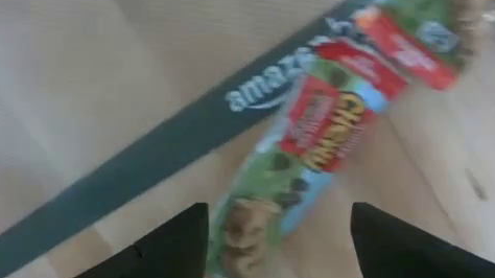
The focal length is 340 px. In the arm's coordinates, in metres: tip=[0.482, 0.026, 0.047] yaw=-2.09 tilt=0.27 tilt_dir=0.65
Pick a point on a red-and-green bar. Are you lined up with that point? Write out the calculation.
Red-and-green bar: pixel (315, 139)
Where the gripper would land: (293, 185)
Error right in the picture ≈ 0.008 m
Error up in the picture ≈ 0.020 m
Picture right, in the arm's axes = (cos(yaw), sin(yaw)) = (cos(-2.09), sin(-2.09)) = (-0.496, -0.868)
Picture up, in the arm's axes = (-sin(yaw), cos(yaw)) = (0.868, -0.496)
Move = error right × picture right + error up × picture up = 0.008 × (-0.496, -0.868) + 0.020 × (0.868, -0.496) = (0.013, -0.017) m
Target = tip + move = (0.482, 0.026) + (0.013, -0.017) = (0.495, 0.009) m
Length of the move = √(0.013² + (-0.017)²) = 0.021 m
Lined up (within 0.02 m)? 0.021 ≥ 0.02, so no
